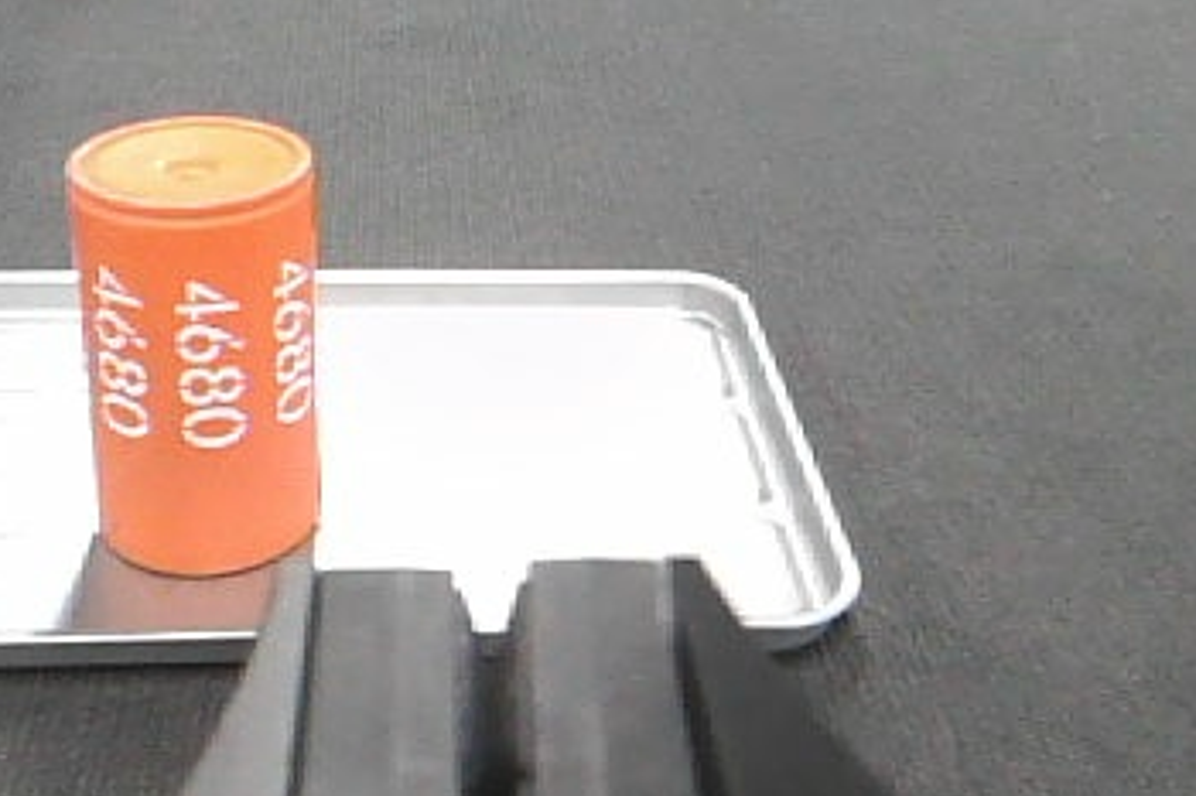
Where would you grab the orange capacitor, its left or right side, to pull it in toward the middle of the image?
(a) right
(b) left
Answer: (a)
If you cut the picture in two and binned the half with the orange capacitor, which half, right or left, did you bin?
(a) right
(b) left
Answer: (b)
